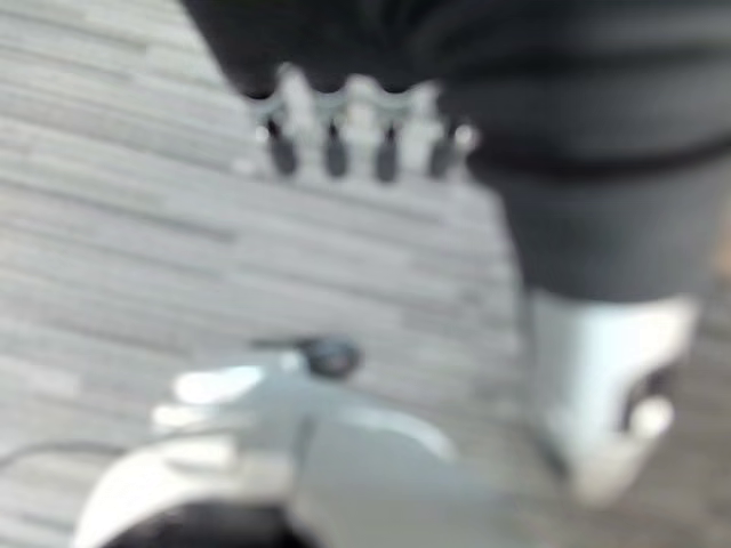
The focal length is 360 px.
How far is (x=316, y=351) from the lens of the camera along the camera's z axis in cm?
54.0

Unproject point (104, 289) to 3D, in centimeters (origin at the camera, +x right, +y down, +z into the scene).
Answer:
(-38.8, -0.7, 51.8)

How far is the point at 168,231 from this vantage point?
0.53 meters

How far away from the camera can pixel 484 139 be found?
0.268 ft

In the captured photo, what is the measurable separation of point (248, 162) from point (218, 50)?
0.51 metres

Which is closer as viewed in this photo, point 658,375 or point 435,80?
point 435,80

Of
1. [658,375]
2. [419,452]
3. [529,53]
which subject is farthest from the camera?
[419,452]

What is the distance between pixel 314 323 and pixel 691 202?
494 mm

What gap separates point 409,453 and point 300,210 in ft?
1.45

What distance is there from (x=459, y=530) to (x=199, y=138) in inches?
23.56

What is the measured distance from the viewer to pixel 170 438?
173 mm

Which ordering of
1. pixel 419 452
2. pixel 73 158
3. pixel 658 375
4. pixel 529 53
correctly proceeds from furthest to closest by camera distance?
pixel 73 158 > pixel 419 452 > pixel 658 375 > pixel 529 53

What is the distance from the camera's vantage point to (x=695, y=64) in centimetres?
6.6

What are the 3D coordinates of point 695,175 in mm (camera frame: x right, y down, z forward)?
(66, -25, 74)

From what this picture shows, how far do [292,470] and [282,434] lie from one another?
24 mm

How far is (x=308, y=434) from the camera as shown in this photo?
18.3 centimetres

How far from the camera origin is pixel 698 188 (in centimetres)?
7.7

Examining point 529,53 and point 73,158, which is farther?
point 73,158

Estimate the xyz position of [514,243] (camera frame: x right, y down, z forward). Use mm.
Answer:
(39, -14, 99)

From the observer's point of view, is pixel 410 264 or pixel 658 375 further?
pixel 410 264

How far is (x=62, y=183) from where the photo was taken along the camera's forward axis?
1.713 feet

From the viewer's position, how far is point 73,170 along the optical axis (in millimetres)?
525

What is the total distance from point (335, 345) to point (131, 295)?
30.3cm
